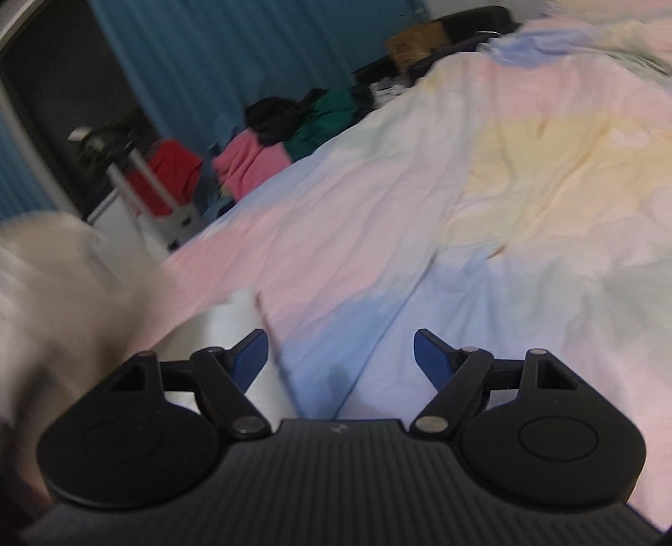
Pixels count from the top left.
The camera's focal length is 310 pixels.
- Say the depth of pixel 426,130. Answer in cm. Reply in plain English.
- Pixel 426,130 is at a depth of 44.3 centimeters.
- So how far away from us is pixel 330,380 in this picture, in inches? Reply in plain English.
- In camera coordinates, pixel 330,380 has a depth of 8.4 inches.
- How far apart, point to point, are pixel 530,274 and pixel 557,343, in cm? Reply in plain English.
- From pixel 530,274 to pixel 557,343 it is 6.2 centimeters.
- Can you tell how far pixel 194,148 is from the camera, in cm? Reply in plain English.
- Pixel 194,148 lies at roughly 135.3 centimeters from the camera.
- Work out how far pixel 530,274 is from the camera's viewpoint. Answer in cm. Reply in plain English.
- The estimated depth of pixel 530,274 from the camera is 20.3 centimeters.
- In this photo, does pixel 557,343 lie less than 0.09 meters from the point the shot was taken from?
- no
